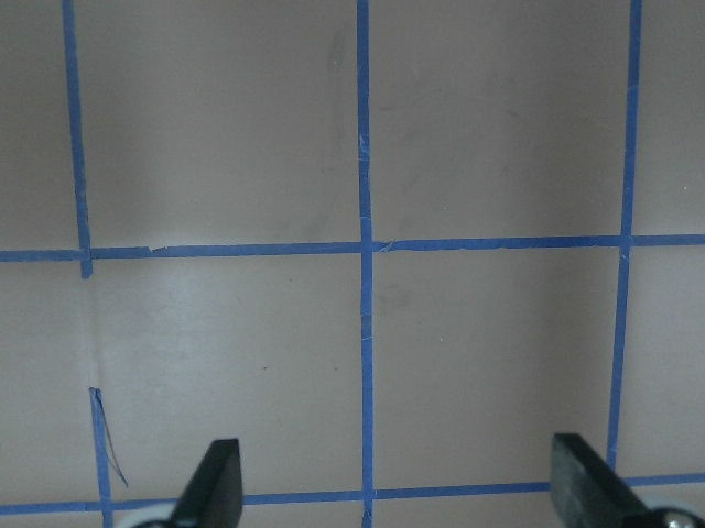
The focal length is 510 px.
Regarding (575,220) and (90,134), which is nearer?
(90,134)

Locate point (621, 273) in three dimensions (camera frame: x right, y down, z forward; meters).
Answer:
(0.246, 0.009, 0.472)

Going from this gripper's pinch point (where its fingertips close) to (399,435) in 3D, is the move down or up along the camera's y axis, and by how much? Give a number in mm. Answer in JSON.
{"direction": "down", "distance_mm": 104}

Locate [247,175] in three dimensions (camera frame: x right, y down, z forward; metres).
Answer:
(-0.093, -0.077, 0.442)

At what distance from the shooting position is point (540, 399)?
0.486m

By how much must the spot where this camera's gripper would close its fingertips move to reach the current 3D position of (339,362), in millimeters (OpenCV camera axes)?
(-26, 33, 310)

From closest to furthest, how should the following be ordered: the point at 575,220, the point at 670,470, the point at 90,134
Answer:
the point at 90,134 → the point at 575,220 → the point at 670,470

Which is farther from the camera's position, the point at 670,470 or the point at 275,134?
the point at 670,470

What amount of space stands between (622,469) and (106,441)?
0.493 metres

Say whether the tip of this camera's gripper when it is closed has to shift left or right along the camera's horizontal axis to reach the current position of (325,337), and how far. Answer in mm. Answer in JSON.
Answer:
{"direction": "left", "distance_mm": 38}

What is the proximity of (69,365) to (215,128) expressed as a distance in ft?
0.816

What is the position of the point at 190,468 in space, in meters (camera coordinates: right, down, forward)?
(-0.153, 0.190, 0.477)

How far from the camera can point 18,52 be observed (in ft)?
1.374

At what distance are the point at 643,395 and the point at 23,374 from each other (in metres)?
0.576

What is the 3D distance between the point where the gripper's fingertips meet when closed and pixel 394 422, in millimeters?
335

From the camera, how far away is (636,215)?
46.5 cm

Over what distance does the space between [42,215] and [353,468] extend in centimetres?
35.9

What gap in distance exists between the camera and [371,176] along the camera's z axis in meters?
0.448

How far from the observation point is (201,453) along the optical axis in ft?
1.560

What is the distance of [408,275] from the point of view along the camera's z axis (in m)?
0.462

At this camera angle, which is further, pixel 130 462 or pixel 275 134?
pixel 130 462

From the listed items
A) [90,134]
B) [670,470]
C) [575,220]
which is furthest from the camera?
[670,470]

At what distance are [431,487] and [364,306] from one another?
19.1 cm

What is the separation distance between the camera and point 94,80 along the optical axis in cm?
42.5

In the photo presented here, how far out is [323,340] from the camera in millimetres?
467

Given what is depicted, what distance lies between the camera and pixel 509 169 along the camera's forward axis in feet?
1.487

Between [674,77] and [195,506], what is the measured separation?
51.2 cm
